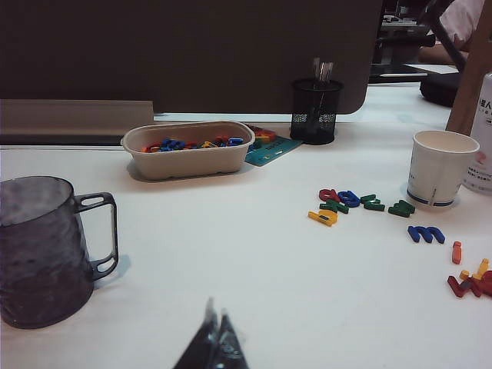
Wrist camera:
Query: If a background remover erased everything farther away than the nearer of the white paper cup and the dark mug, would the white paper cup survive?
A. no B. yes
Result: A
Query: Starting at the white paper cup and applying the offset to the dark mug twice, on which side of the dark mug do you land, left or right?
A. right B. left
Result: B
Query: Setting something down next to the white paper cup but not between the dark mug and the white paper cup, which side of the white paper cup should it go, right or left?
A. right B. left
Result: A
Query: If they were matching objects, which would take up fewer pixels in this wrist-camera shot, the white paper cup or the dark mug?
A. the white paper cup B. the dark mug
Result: A
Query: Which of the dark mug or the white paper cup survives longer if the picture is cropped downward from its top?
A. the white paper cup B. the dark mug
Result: B
